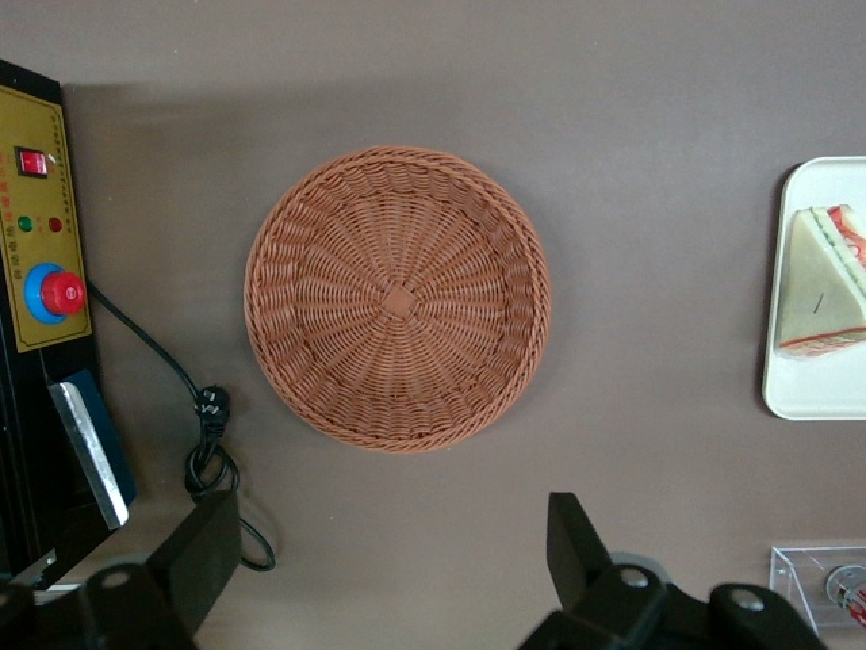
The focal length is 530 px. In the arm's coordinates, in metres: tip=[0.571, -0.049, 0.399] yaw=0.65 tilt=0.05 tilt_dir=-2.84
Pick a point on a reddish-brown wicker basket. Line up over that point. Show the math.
Reddish-brown wicker basket: pixel (398, 287)
Where the gripper would land: (441, 328)
Error right in the picture ≈ -0.044 m
Error up in the picture ≈ 0.042 m
Picture right, in the arm's axes = (cos(yaw), sin(yaw)) = (cos(0.65), sin(0.65)) = (0.796, 0.605)
Picture up, in the arm's axes = (-sin(yaw), cos(yaw)) = (-0.605, 0.796)
Move = error right × picture right + error up × picture up = -0.044 × (0.796, 0.605) + 0.042 × (-0.605, 0.796) = (-0.060, 0.007) m
Target = tip + move = (0.571, -0.049) + (-0.060, 0.007) = (0.511, -0.042) m
Length of the move = √((-0.060)² + 0.007²) = 0.060 m
Lined up before moving (within 0.02 m)? 0.060 ≥ 0.02, so no
